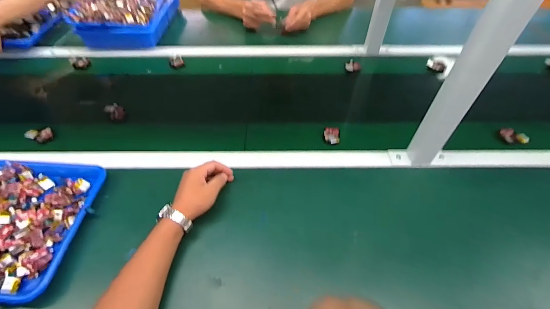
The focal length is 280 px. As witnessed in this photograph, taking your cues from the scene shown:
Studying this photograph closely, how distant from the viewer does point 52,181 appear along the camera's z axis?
0.545 metres

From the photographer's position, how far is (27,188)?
53.4cm

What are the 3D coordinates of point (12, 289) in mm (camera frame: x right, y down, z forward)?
(-397, 204, 424)

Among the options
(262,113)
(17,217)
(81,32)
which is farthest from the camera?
(262,113)

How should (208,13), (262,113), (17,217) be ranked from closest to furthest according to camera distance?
(17,217) < (208,13) < (262,113)

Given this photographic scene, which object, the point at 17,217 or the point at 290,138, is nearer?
the point at 17,217

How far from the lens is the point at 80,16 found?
80.5cm

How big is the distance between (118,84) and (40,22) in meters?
0.290

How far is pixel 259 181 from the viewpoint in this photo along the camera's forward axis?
0.599 meters

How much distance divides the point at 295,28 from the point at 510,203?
71.7 centimetres

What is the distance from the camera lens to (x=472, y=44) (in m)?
0.409

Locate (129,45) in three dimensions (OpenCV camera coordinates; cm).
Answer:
(-44.4, -33.3, 85.4)

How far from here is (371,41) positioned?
827mm

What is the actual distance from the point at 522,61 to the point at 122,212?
1.135 m

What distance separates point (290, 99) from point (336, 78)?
0.243 meters

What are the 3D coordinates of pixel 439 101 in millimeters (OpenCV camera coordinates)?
(290, -94, 495)

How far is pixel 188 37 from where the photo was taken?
1.052 meters

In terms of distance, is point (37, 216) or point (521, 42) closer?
point (37, 216)

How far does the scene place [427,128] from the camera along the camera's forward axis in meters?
0.538

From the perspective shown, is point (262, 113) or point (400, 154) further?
point (262, 113)

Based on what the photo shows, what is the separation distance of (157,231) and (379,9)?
764 mm

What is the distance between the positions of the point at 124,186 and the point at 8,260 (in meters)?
0.198

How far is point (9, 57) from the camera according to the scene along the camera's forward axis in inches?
32.56
